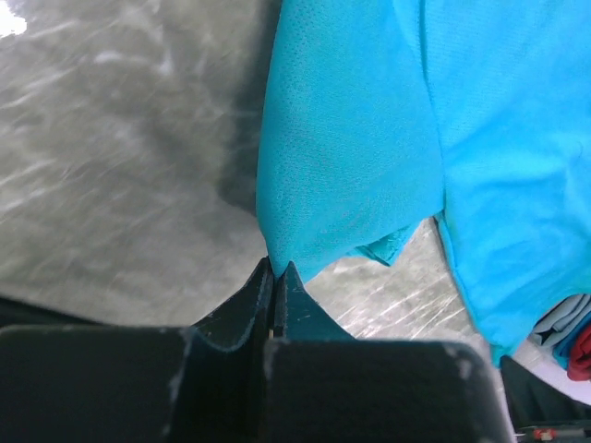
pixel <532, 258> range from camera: 35 cm
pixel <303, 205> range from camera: 15 cm
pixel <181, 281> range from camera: 19 cm
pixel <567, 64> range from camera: 21 cm
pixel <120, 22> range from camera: 11 cm
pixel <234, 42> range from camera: 13 cm
